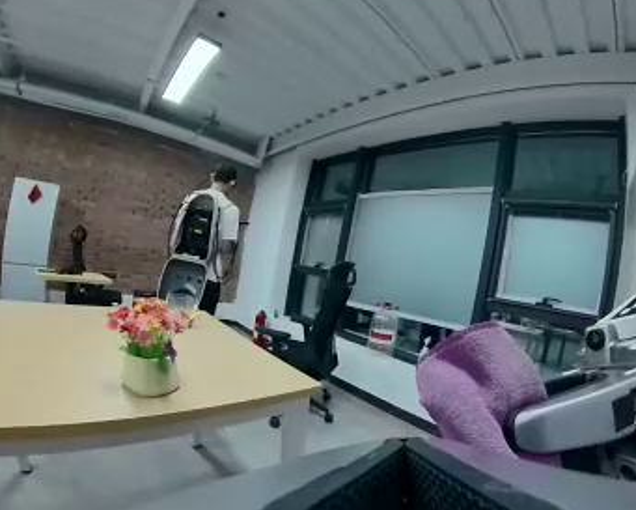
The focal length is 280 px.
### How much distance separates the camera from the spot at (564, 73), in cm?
about 141.2 centimeters

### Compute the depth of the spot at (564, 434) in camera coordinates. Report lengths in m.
about 0.086 meters

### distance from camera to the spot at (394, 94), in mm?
about 2692 millimeters

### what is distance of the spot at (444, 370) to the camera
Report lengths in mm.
about 137 millimeters

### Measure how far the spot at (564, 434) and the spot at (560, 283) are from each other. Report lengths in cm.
about 221.6 centimeters

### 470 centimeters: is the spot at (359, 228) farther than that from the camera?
no

